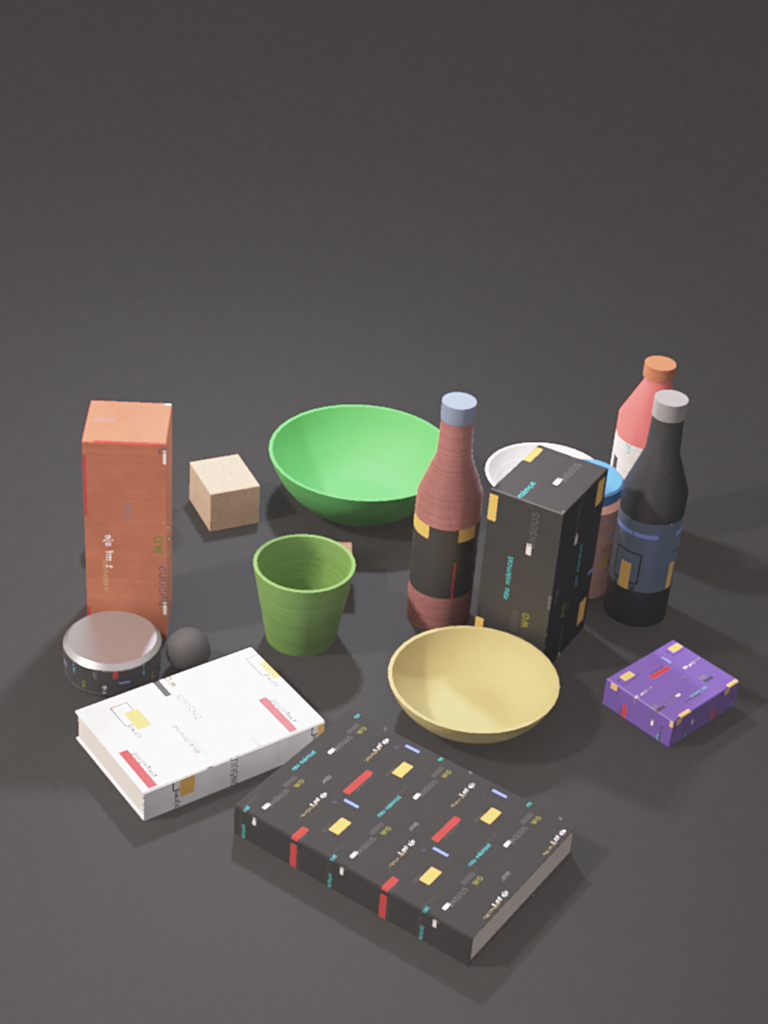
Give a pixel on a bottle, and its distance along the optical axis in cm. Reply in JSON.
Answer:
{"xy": [650, 520], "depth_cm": 158.7}

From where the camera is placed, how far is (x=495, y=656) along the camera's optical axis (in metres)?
1.564

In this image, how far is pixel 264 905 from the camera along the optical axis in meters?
1.320

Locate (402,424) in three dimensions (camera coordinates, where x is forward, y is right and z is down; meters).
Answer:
(1.840, 0.019, -0.092)

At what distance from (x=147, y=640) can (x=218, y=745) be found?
0.147m

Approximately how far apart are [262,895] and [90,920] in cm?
13.0

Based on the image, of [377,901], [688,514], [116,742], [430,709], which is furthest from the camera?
[688,514]

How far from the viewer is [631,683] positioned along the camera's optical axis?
1.531m

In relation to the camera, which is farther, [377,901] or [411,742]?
[411,742]

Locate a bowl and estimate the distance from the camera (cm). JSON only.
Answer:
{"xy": [473, 683], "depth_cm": 155.6}

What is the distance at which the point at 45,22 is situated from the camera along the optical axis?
3.038 meters

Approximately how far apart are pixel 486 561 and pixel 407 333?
2.112 ft

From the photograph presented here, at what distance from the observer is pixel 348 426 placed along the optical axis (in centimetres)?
184.7

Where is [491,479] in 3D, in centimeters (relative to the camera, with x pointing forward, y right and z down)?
(180.5, 11.1, -3.4)

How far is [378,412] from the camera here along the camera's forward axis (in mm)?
1845

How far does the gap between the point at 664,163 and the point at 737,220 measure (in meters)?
0.219

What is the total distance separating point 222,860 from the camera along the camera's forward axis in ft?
4.451

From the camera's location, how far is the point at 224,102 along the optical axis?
2.764 metres

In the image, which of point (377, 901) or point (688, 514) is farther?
point (688, 514)
